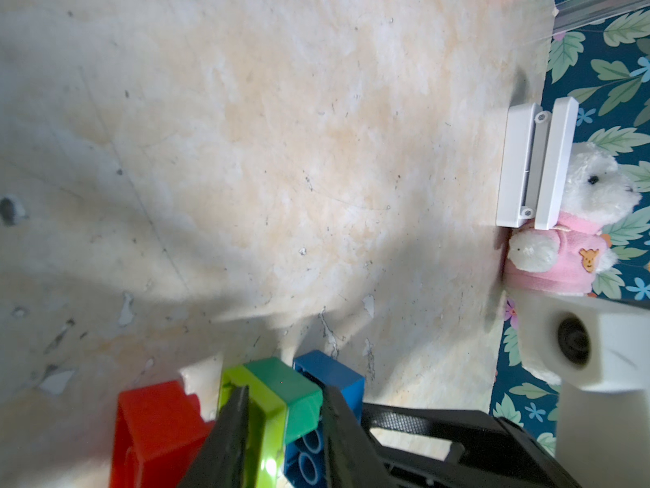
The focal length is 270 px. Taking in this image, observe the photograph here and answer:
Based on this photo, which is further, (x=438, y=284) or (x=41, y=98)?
(x=438, y=284)

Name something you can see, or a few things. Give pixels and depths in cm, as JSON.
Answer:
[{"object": "dark-green brick", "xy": [293, 380], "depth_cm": 11.2}]

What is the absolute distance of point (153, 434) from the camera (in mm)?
67

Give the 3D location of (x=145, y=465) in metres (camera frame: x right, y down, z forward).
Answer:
(-0.043, 0.050, 0.060)

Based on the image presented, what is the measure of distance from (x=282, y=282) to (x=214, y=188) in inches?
2.04

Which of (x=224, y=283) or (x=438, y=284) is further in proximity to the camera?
(x=438, y=284)

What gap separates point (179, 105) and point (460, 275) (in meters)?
0.32

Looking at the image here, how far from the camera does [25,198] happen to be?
0.195 feet

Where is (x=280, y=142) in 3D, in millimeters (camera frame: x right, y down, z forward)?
(-20, -41, 117)

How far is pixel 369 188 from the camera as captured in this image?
17.2 centimetres

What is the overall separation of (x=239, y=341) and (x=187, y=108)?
0.288 feet

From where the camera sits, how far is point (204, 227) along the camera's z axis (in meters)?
0.10

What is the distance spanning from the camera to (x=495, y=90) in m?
0.34

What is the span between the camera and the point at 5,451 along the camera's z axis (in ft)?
0.20

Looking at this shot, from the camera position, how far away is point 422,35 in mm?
200

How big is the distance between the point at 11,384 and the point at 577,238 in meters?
0.56

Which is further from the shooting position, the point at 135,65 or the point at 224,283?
the point at 224,283

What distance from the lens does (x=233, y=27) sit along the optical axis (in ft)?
0.31
